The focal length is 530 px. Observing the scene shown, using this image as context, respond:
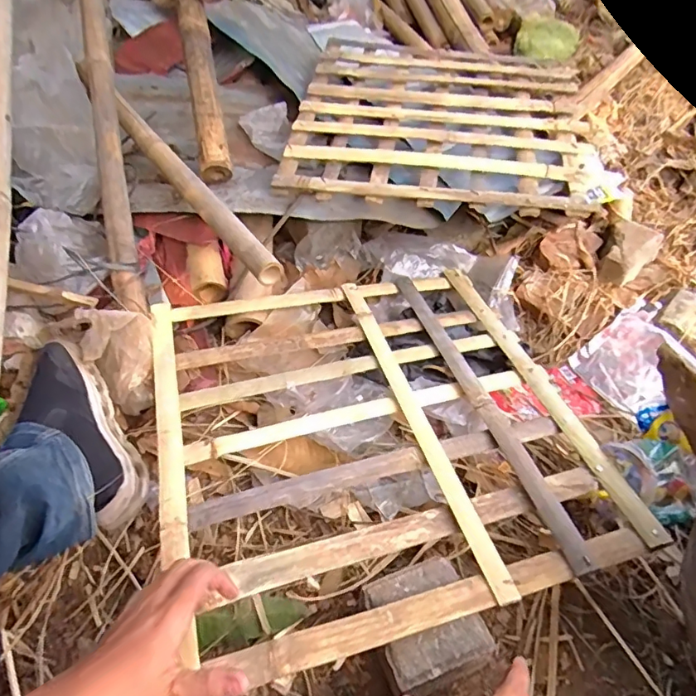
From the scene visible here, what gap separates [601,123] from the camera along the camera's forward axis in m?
1.16

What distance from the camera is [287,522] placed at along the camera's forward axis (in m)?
0.64

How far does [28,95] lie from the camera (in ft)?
3.26

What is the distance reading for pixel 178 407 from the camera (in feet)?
2.15

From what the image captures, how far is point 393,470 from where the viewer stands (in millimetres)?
620

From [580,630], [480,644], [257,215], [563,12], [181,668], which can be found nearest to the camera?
[181,668]

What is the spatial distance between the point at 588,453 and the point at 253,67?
1150 mm

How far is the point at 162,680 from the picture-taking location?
360 mm

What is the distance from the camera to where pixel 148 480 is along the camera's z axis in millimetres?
663

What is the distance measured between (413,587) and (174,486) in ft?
0.89

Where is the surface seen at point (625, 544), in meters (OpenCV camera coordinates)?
(0.297, 0.211, 0.565)

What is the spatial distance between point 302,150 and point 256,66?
1.483 ft

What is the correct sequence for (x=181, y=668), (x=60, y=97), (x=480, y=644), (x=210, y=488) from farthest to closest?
(x=60, y=97) > (x=210, y=488) > (x=480, y=644) > (x=181, y=668)

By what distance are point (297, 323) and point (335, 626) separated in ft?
1.64

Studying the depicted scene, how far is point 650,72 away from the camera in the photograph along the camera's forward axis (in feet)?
4.13

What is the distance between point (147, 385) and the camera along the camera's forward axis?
0.72 m

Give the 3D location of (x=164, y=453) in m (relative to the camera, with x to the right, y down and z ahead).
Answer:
(-0.211, 0.121, 0.604)

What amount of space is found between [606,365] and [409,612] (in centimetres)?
51.8

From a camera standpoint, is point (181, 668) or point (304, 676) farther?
point (304, 676)

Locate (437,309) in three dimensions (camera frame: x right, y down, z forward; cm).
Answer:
(15.0, -6.5, 88.4)

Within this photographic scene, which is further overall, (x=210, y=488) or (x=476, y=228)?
(x=476, y=228)

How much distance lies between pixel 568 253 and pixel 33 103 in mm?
1051

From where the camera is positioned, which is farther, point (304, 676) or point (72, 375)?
point (72, 375)
